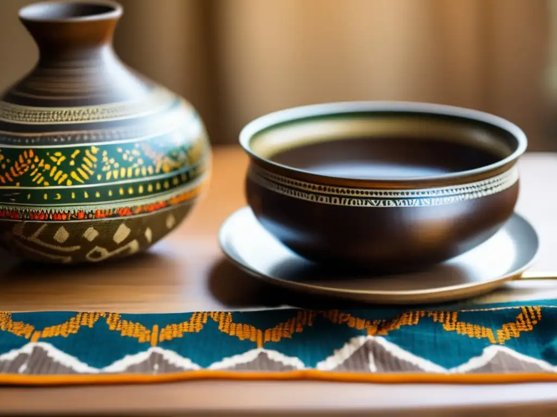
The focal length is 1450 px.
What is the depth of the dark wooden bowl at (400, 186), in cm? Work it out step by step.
Edges: (244, 186), (519, 186)
Real span ≈ 15.1 cm
Apparent span = 519 − 244 = 275 px
Distance from the camera = focal length × real span / apparent span = 1450 × 15.1 / 275 = 79.6 cm
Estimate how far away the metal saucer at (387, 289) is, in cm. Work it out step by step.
Edges: (218, 243), (538, 251)
Real span ≈ 18.3 cm
Apparent span = √((538 − 218)² + (251 − 243)²) = 320 px
Distance from the camera = focal length × real span / apparent span = 1450 × 18.3 / 320 = 82.9 cm
